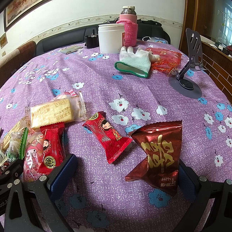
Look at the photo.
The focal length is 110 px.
- Who's closer to the camera, the spot at (x=73, y=38) or the spot at (x=140, y=131)?
- the spot at (x=140, y=131)
- From the camera, how far is the dark red foil pouch at (x=158, y=151)? Report lengths in cm. No need to be exact. Don't use digits.
- eight centimetres
- Can you tell me which is farther away, the spot at (x=171, y=95) or the spot at (x=166, y=160)?
- the spot at (x=171, y=95)
- please estimate depth for the spot at (x=173, y=122)
Report lengths in cm. No need to be exact. Don't use digits.
- nine centimetres
- Is the spot at (x=158, y=86) out past 10 centimetres from the camera? (Y/N)
- Y
- Depth to the spot at (x=36, y=101), please. Report lengths in cm. No need to be exact. Don't use digits.
- nineteen centimetres
- Length of the straight line joining the dark red foil pouch at (x=158, y=151) and the spot at (x=171, y=95)? Report lengths in cm. No need to be exact. Don't use digits.
- thirteen centimetres
- Any idea how far the spot at (x=158, y=86) is from the spot at (x=36, y=101)? Report lengths in cm. No need to be exact. Don't use digits.
- twenty-five centimetres
